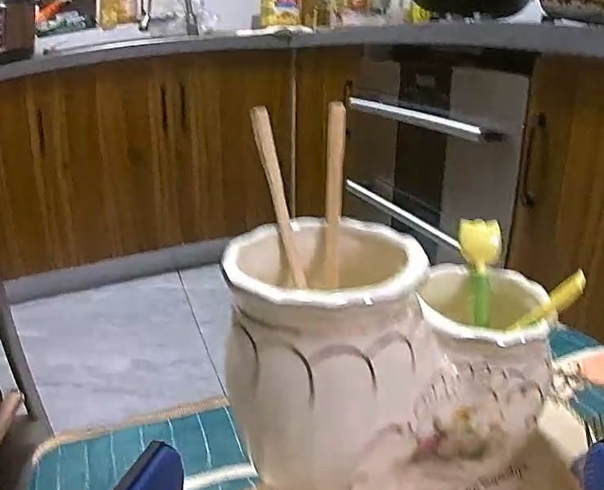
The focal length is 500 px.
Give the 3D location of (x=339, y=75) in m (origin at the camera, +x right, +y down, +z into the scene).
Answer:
(0.090, -0.458, 1.293)

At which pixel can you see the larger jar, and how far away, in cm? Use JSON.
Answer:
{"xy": [325, 371], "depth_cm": 17.8}

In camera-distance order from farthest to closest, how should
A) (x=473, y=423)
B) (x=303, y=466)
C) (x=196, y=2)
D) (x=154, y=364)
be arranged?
(x=196, y=2) > (x=154, y=364) > (x=473, y=423) > (x=303, y=466)

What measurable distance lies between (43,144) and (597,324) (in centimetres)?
151.9

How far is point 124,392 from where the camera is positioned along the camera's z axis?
43.96 inches

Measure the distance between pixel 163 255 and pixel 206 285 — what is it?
0.197 m

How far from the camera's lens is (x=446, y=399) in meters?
0.210

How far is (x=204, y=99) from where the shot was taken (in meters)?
1.537

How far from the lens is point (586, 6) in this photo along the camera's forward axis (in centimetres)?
75.0

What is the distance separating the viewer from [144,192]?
157.3 cm

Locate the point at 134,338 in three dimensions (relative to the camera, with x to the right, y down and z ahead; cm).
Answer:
(-47.6, 24.8, 133.1)

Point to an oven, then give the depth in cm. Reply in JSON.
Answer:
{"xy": [434, 143], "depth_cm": 93.8}

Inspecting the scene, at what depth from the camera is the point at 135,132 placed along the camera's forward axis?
1.495 m

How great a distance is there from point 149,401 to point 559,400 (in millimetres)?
980

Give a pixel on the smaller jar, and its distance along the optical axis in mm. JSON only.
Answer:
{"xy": [487, 371], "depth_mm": 212}

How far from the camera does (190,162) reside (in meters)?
1.594

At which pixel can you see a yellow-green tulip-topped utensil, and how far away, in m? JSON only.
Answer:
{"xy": [479, 265], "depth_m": 0.270}

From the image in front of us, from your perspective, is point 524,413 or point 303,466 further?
point 524,413

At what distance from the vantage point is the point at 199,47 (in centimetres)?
145.9

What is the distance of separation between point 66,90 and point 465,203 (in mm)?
1208

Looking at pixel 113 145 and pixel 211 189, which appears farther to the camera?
pixel 211 189
